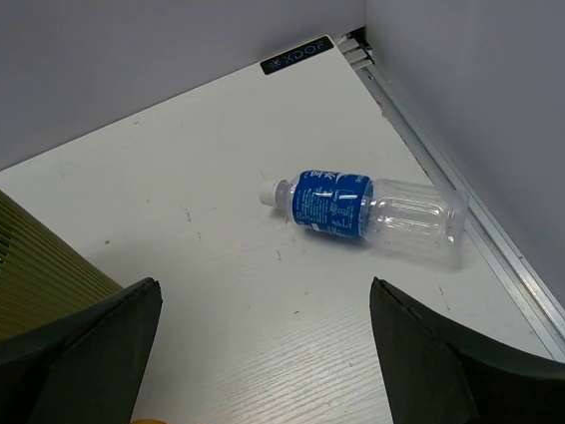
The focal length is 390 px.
**Question:** Turning the image 90 degrees clockwise, in which half would the blue-labelled bottle @ x=407, y=218 land, top or bottom?
**Answer:** Bottom

**Question:** If a crop mistakenly cut the blue-labelled bottle @ x=407, y=218 out of the photo, which half was removed, right or left?
**Answer:** Right

